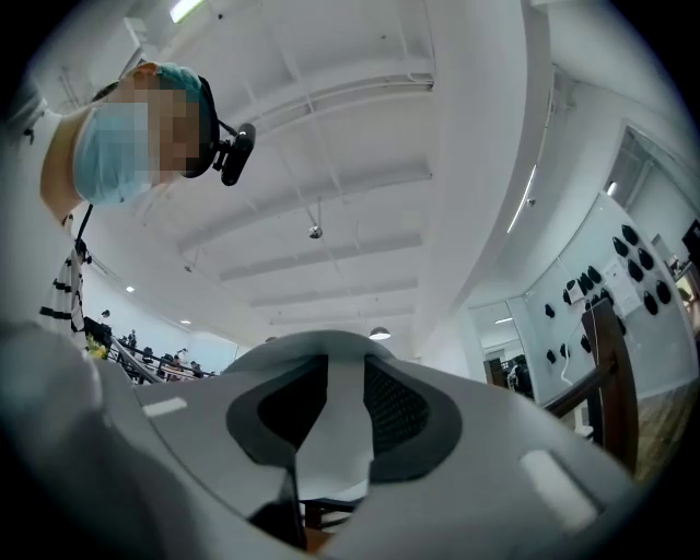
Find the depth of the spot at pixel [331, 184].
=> The camera is 2385 millimeters from the spot at pixel [331, 184].
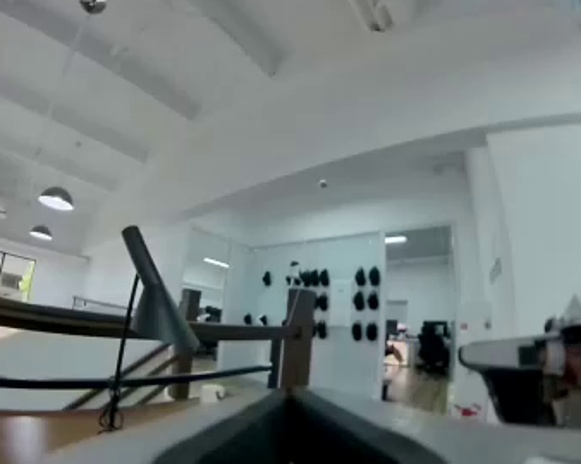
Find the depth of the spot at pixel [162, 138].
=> The camera is 3986 millimeters from the spot at pixel [162, 138].
